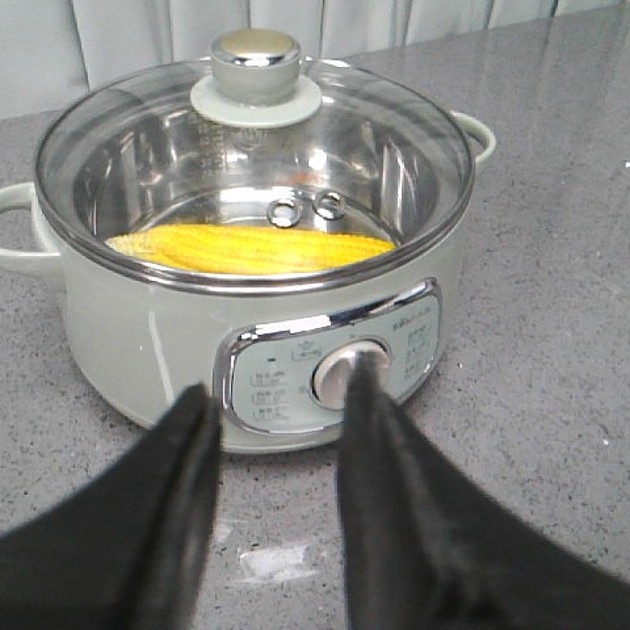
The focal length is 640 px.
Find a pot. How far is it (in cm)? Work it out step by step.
Position in the image: (252, 134)
Opposite edges: (37, 153), (447, 331)
Size in pixels = sqrt((447 - 37)**2 + (331 - 153)**2) = 447 px
Actual size ~ 23.9 cm
Depth = focal length * actual size / size in pixels = 640 * 23.9 / 447 = 34.2 cm
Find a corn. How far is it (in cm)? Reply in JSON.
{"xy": [248, 250], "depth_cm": 36.0}
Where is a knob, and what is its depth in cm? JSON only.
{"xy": [334, 373], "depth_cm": 29.4}
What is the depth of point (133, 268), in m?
0.28
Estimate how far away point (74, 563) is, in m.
0.07
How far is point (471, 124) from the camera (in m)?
0.41
